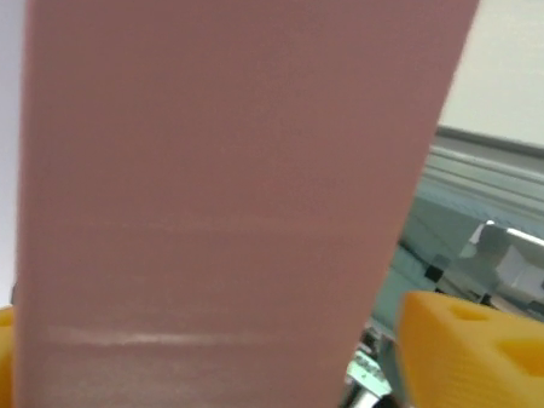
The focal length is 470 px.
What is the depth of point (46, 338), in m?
0.06
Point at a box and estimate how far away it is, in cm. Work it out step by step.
Location: (231, 150)
Edge pixels: (21, 147), (423, 161)
Size in pixels = sqrt((423 - 21)**2 + (161 - 147)**2) = 402 px
True size ~ 4.9 cm
Distance from the camera = focal length * true size / size in pixels = 470 * 4.9 / 402 = 5.7 cm
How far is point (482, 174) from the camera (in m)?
0.34
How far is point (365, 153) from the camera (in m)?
0.06
